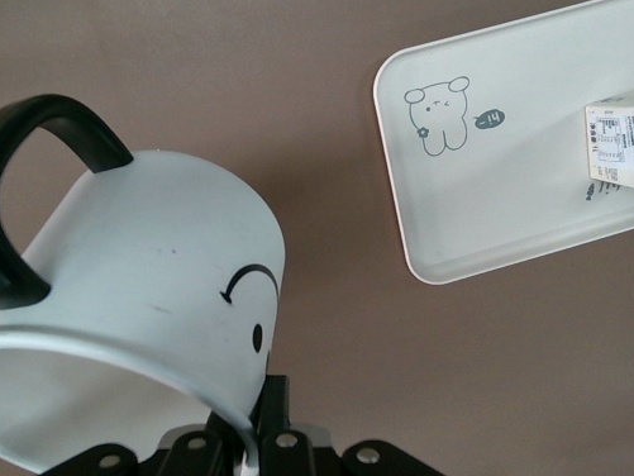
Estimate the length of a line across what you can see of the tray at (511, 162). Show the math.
True span: about 22.1 cm
Edges: (519, 20), (579, 245)
Span in the image = sqrt((579 - 519)^2 + (245 - 20)^2) = 233 px
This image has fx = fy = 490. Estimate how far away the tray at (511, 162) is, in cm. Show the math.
Distance = focal length * true span / span in the image = 490 * 22.1 / 233 = 46.5 cm
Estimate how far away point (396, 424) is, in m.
0.518
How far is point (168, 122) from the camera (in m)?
0.410
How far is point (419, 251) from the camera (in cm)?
46.3
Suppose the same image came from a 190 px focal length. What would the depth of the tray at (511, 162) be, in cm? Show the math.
Distance = focal length * true span / span in the image = 190 * 22.1 / 233 = 18.0 cm
